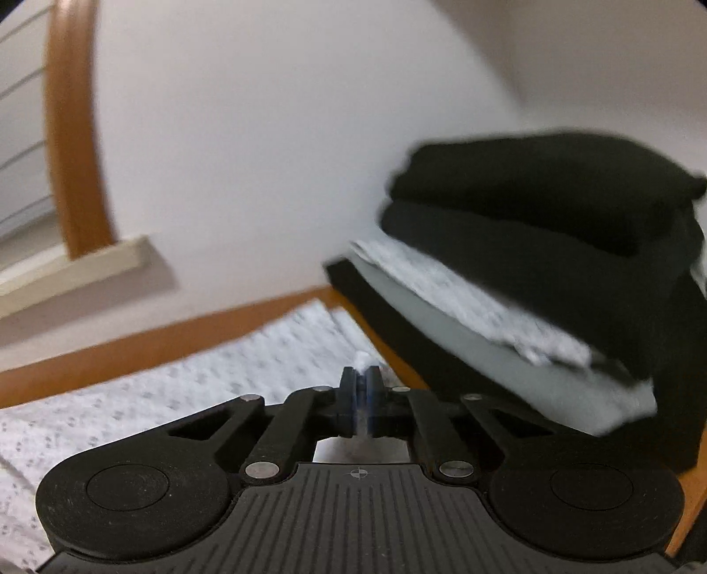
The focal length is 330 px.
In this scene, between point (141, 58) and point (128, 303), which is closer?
point (141, 58)

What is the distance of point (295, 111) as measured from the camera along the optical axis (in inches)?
11.45

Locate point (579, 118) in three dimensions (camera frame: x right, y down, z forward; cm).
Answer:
(26.3, -21.7, 29.2)

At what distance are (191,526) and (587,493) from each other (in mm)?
71

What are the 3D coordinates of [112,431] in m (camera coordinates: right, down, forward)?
(-0.198, 0.107, 0.192)

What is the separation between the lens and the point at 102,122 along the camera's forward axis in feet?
0.803

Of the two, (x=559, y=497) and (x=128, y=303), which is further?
(x=128, y=303)

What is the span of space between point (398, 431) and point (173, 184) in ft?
1.144

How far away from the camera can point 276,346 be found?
276 mm

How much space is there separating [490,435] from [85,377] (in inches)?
16.36

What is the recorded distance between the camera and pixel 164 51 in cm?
23.4

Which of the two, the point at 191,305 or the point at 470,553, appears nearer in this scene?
the point at 470,553

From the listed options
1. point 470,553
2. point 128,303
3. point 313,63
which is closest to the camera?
point 470,553

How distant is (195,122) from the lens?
283 millimetres

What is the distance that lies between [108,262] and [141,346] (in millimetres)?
109

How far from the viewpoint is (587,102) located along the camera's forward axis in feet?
0.925

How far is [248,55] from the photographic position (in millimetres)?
258

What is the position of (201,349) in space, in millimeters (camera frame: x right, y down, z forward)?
(-165, 53, 312)

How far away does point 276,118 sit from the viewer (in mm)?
292

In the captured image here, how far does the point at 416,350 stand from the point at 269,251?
203 millimetres

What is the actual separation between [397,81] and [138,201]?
0.309 meters

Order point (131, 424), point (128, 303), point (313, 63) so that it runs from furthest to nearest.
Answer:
point (128, 303) → point (313, 63) → point (131, 424)

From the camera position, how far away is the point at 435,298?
274 millimetres
